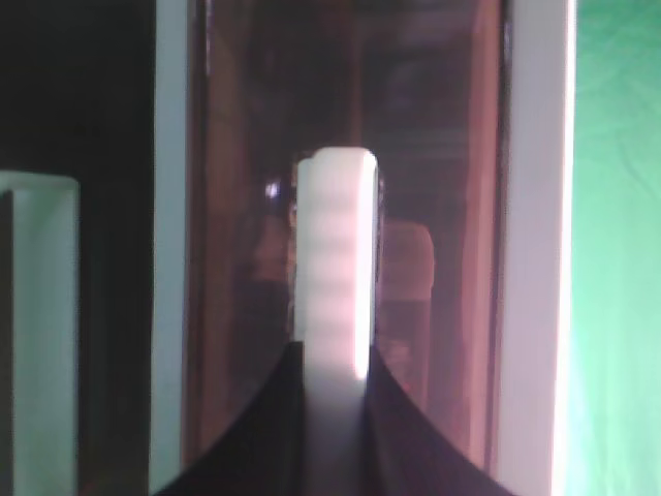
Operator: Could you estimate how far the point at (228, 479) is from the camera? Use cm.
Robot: 6.6 centimeters
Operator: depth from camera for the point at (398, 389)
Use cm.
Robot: 9.4 centimeters
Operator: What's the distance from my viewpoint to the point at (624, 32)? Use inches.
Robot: 11.9 inches
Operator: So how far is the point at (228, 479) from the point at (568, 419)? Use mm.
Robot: 301 millimeters
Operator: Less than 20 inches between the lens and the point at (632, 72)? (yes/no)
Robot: Yes
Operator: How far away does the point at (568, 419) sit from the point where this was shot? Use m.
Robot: 0.310 meters
